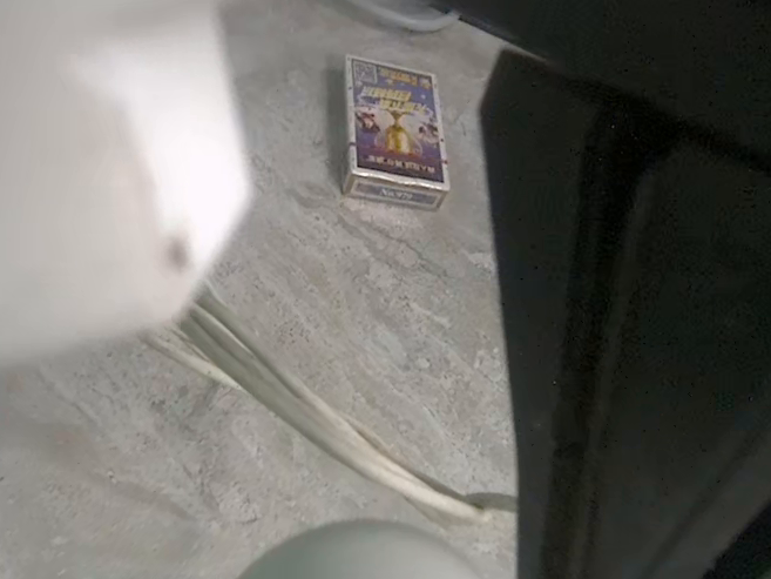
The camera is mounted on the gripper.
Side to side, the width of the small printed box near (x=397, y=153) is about 5.7 cm.
